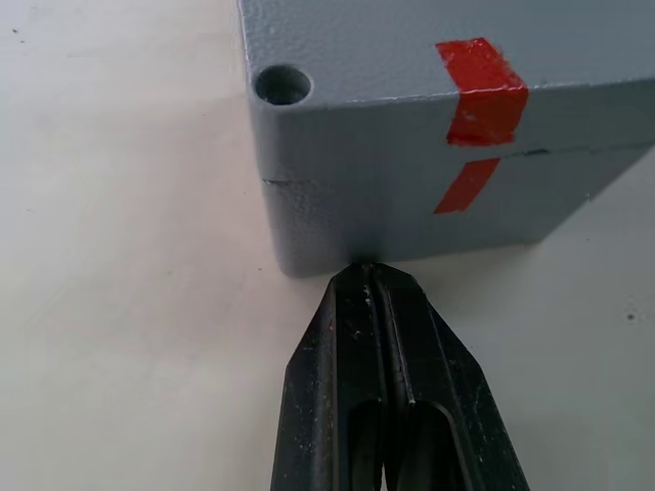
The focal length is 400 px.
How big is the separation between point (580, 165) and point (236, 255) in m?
0.078

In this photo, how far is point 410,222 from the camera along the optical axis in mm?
78

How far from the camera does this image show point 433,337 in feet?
0.221

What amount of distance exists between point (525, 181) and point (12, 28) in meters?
0.180

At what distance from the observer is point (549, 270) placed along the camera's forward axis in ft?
0.338

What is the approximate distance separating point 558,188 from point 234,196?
3.08 inches

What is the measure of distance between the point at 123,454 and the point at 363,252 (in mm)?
67

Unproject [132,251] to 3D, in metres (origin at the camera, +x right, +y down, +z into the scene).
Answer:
(-0.051, 0.002, 0.104)

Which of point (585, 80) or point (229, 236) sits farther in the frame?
point (229, 236)

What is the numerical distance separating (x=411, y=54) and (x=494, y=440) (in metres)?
0.053

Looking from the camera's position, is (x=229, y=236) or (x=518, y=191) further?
(x=229, y=236)

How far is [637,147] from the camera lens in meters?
0.066

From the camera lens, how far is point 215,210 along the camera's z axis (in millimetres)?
110

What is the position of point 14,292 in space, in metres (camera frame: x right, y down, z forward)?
(-0.079, 0.012, 0.099)

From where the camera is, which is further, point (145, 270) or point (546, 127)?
point (145, 270)

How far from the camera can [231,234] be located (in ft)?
0.350

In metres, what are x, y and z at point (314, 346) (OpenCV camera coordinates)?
(-0.002, 0.018, 0.069)

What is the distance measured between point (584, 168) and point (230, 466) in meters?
0.089

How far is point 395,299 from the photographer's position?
0.078 m

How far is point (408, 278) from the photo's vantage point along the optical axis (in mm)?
85

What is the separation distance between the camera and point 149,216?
109 mm
